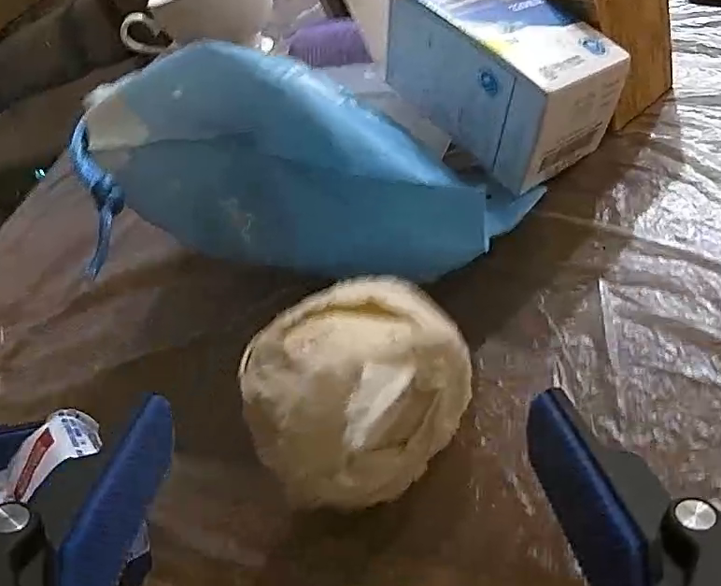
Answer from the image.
what is distance of the crumpled paper ball at <358, 391> to the camera
Tell me briefly. Approximately 4.4 inches.
From the camera, how far is pixel <610, 298>? Tell me briefly. About 6.3 inches.
As seen in the photo, which lies farther from the camera: pixel <484, 331> or pixel <437, 123>? Tell me briefly. It would be pixel <437, 123>.
Tell me if pixel <282, 415> is nearer to the camera than 3 inches. No
